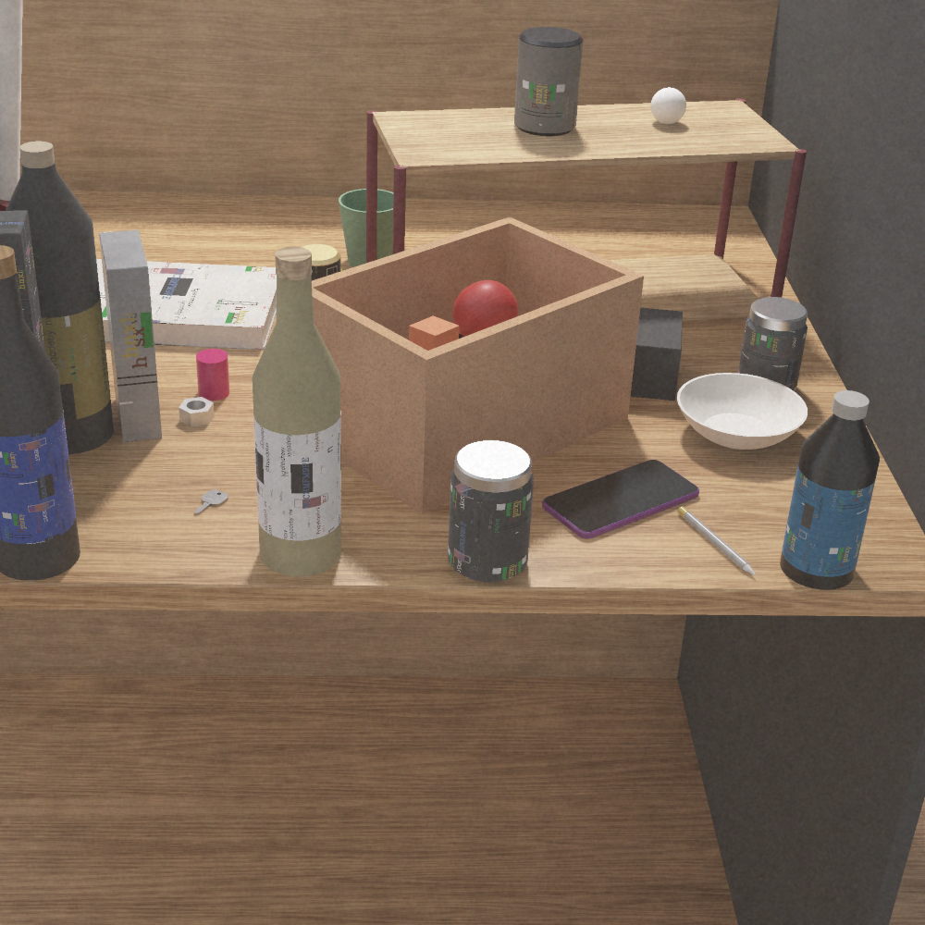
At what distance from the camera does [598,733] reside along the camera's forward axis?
2.486 meters

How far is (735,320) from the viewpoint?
70.85 inches

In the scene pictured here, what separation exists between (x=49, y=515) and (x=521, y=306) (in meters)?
0.608

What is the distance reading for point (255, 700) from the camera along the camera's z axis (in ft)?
8.277

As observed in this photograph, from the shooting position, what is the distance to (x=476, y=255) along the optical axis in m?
1.596

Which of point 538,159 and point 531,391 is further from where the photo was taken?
point 538,159

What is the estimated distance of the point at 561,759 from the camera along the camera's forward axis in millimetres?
2427

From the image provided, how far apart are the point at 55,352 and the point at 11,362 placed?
225 millimetres

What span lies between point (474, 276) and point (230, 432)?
320 mm

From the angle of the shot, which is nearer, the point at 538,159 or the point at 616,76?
the point at 538,159

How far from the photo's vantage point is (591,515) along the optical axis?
4.629 ft

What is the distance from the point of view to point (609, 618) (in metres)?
2.541

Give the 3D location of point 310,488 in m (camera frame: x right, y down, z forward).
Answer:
(-0.134, 0.023, 1.275)

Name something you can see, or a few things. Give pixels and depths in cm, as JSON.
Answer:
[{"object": "bottle", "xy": [67, 295], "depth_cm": 139.8}, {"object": "box", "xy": [130, 334], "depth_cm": 144.8}]

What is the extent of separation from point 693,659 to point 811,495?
4.035 feet

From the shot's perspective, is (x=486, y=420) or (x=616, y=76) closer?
(x=486, y=420)

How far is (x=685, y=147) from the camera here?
66.55 inches

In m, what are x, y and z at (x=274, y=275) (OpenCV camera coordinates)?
(-0.234, -0.233, 1.805)
